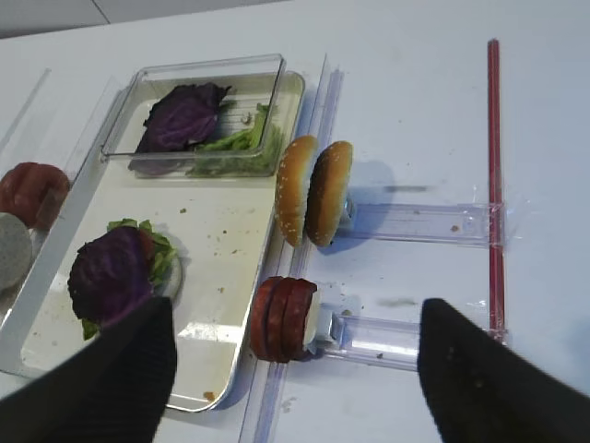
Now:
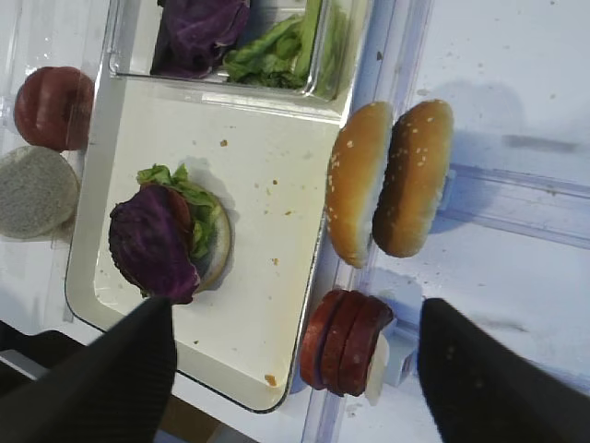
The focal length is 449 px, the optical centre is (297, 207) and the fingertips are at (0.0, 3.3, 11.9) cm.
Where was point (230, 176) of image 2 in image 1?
[185, 233]
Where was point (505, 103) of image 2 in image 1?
[383, 170]
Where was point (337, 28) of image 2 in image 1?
[275, 134]
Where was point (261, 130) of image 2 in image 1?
[215, 199]
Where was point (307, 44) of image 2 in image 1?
[255, 140]
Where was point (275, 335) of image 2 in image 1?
[216, 353]
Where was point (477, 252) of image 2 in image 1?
[377, 256]
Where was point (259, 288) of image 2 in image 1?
[205, 314]
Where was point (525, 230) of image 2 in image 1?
[404, 237]
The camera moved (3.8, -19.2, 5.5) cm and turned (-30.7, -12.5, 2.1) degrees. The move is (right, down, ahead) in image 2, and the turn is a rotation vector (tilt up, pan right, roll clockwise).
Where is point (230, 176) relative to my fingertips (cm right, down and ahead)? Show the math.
Same point in image 1: (185, 233)
Lens distortion: small
Corrected for the turn = (185, 233) rotated by (30.7, 12.5, -2.1) degrees = (277, -20)
Parallax in y = -20 - 176 = -196 px
Pixels from centre = -20 - 207 = -227 px
Depth = (focal length * move down - pixels from centre * move ahead) / parallax = (449 * (-19.2) - (-227) * 5.5) / (-196) = (-8620.8 - (-1248.5)) / (-196) = -7372.3 / (-196) = 37.6 cm
Right of the camera = (x - centre x) * depth / focal length = (230 - 297) * 37.6 / 449 = -5.6 cm
Down from the camera = (y - centre y) * depth / focal length = (176 - 207) * 37.6 / 449 = -2.6 cm
From the fingertips = (right, down, depth) - fingertips = (-5.6, -2.6, 37.6) - (0.0, 3.3, 11.9) = (-5.6, -5.9, 25.7) cm
Between the fingers? no
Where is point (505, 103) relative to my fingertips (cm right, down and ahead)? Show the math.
Same point in image 1: (383, 170)
Lens distortion: small
Corrected for the turn = (383, 170) rotated by (30.7, 12.5, -2.1) degrees = (521, -136)
Parallax in y = -136 - 103 = -239 px
Pixels from centre = -136 - 207 = -343 px
Depth = (focal length * move down - pixels from centre * move ahead) / parallax = (449 * (-19.2) - (-343) * 5.5) / (-239) = (-8620.8 - (-1886.5)) / (-239) = -6734.3 / (-239) = 28.2 cm
Right of the camera ~ 12.9 cm
Down from the camera ~ -6.5 cm
From the fingertips = (right, down, depth) - fingertips = (12.9, -6.5, 28.2) - (0.0, 3.3, 11.9) = (12.9, -9.8, 16.3) cm
Between the fingers? no
